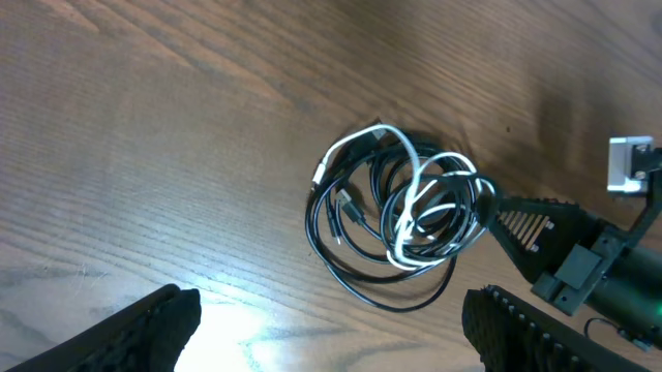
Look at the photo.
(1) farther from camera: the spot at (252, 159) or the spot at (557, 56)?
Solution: the spot at (557, 56)
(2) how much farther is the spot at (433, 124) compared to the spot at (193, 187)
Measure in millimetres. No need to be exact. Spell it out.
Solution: fifty-two millimetres
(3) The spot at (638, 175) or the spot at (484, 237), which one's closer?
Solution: the spot at (638, 175)
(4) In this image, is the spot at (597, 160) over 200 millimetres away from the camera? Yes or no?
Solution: yes
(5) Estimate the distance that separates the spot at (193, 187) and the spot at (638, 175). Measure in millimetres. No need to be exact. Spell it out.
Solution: three hundred thirty-one millimetres
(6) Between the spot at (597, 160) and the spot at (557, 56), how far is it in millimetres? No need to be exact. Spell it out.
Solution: one hundred thirty-two millimetres
